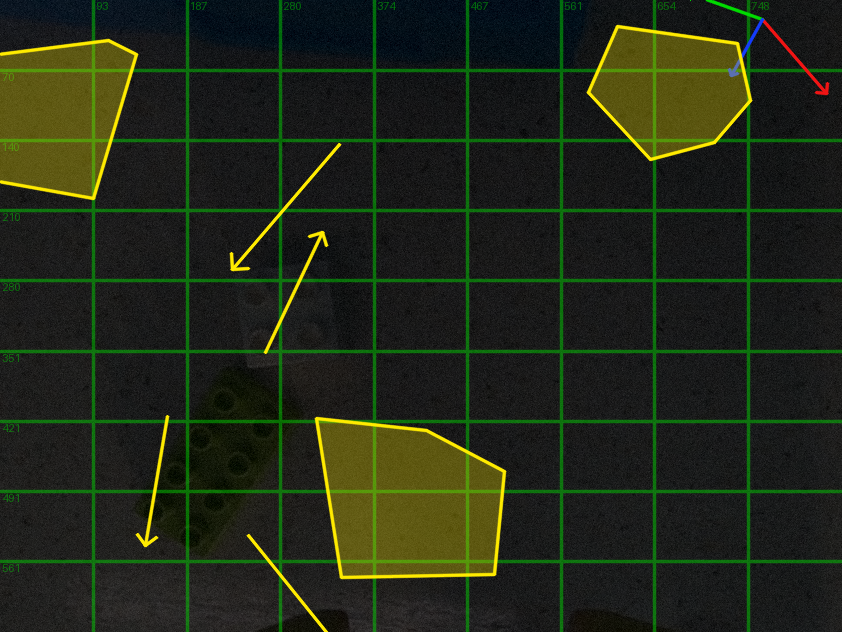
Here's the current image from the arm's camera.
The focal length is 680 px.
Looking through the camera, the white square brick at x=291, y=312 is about 0.22 metres away.
